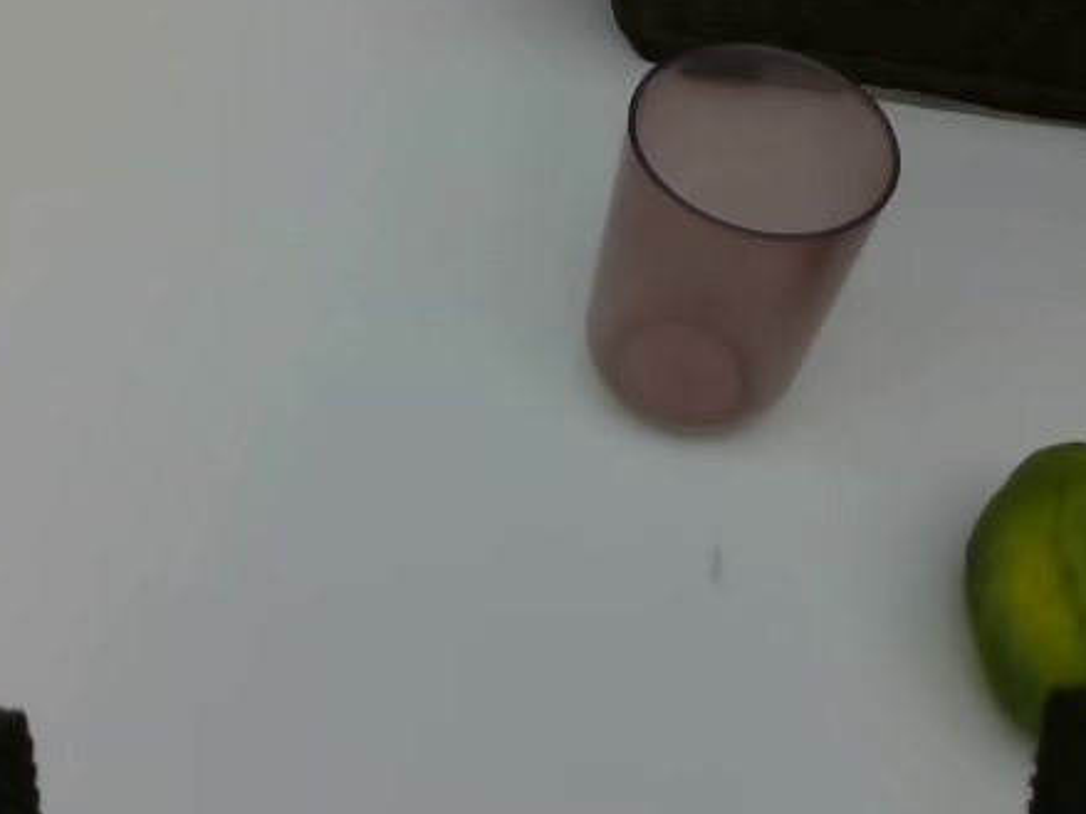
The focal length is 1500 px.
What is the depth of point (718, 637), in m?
0.398
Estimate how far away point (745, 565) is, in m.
0.412
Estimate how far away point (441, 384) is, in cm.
43.7
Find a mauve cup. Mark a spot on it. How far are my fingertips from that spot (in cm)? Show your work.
Where the fingertips would meet: pixel (539, 742), depth ~ 12.4 cm
Mauve cup: pixel (758, 174), depth ~ 40.6 cm
Forward = object depth - fingertip depth = 40.6 - 12.4 = 28.2 cm
Right of the fingertips ~ 6.7 cm
Down from the fingertips ~ -8.5 cm
Total distance = sqrt(forward**2 + right**2 + down**2) = sqrt(28.2**2 + 6.7**2 + (-8.5)**2) = 30.2 cm
